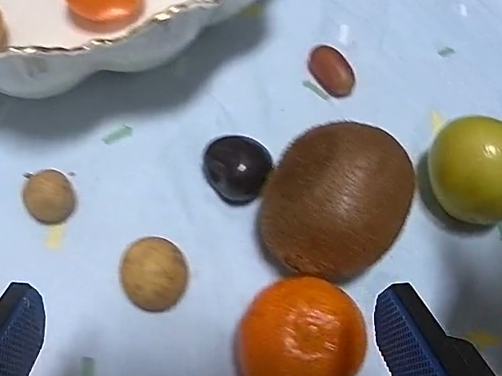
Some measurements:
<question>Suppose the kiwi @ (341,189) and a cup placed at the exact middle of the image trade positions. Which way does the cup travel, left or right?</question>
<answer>right</answer>
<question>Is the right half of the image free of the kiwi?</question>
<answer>no</answer>
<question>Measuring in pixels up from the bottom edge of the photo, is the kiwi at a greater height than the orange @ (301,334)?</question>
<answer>yes</answer>
